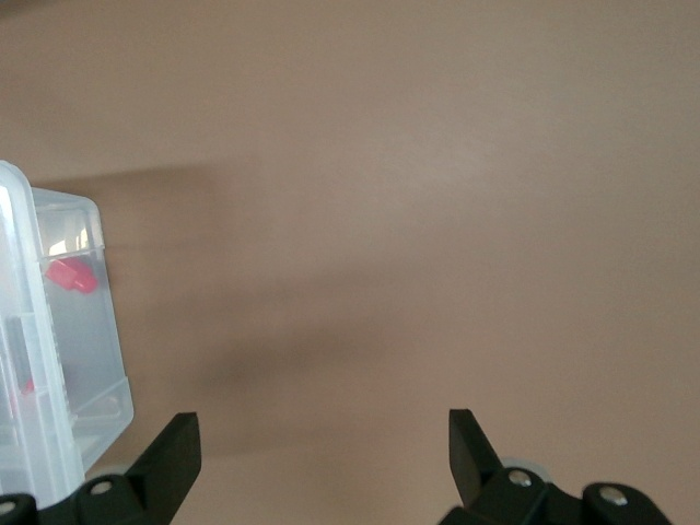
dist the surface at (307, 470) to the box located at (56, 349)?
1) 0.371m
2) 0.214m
1
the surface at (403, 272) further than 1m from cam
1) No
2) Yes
1
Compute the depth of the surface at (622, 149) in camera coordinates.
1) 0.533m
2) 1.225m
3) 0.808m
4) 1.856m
1
